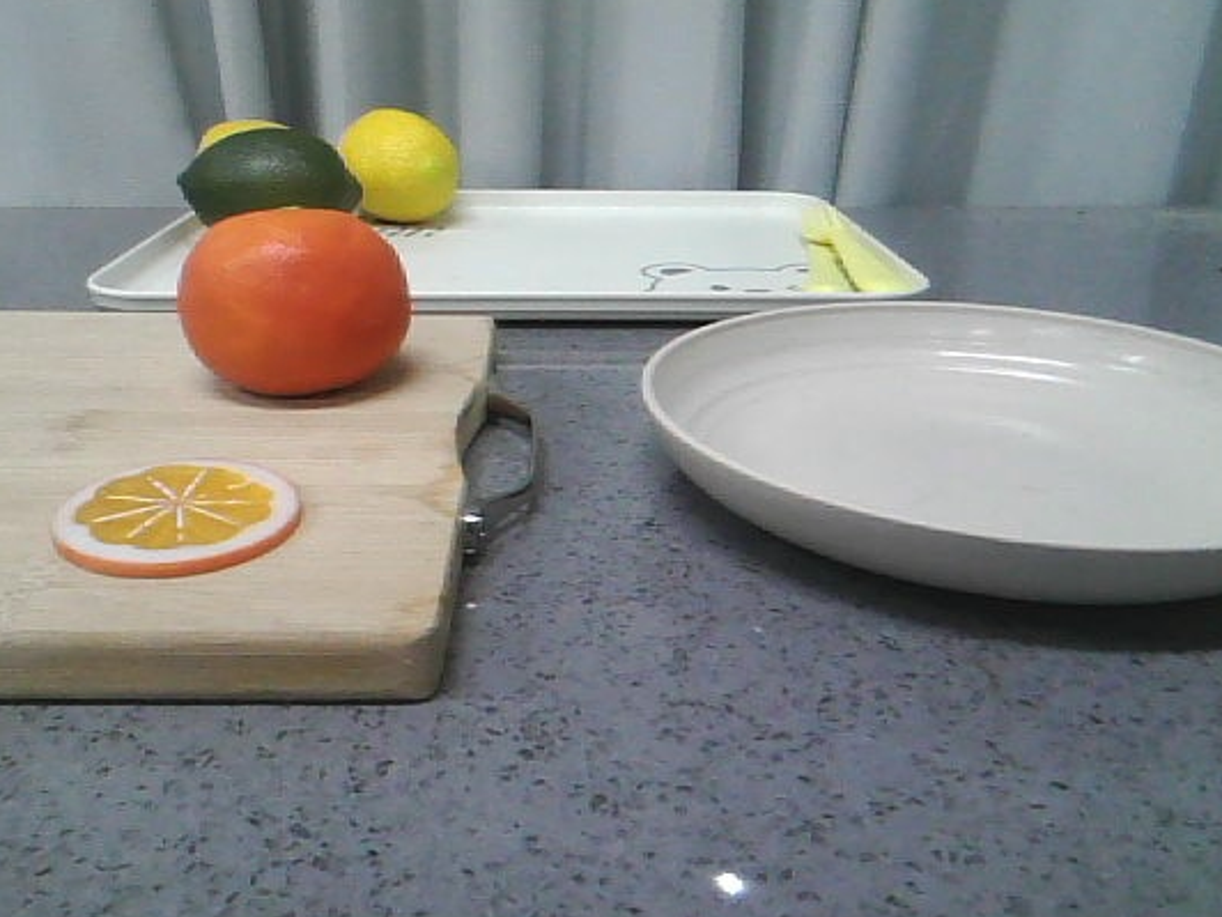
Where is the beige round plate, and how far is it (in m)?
(1156, 442), 0.356 m
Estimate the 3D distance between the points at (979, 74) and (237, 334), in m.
0.65
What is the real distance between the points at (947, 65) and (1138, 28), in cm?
12.2
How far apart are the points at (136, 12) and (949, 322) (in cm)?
55.4
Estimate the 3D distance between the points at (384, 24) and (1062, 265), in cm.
50.5
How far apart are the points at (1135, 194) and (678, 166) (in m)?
0.31
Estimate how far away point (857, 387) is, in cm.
40.5
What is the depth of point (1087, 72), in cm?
76.4
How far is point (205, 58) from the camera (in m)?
0.79
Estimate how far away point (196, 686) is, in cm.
23.2
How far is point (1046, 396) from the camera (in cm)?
39.4
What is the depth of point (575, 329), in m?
0.49
